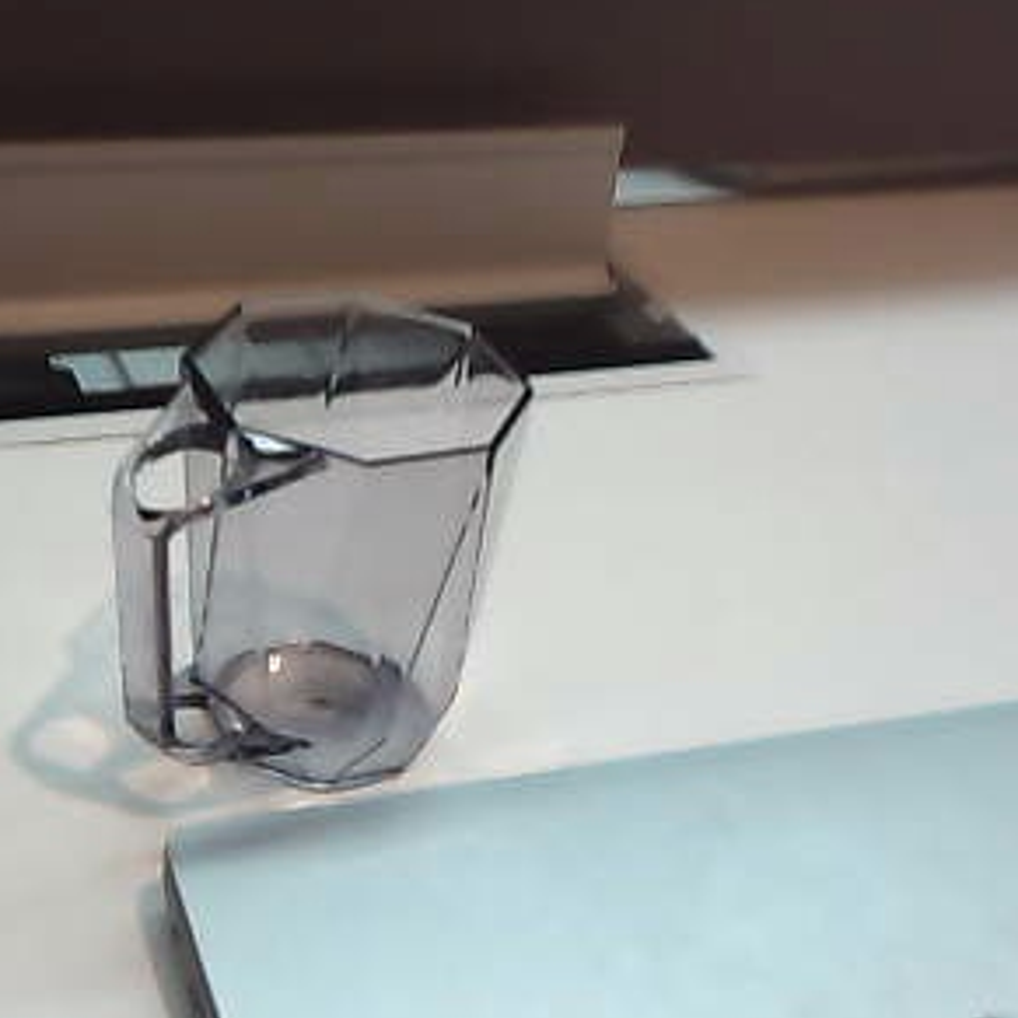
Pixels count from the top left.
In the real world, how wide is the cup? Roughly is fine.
9 cm
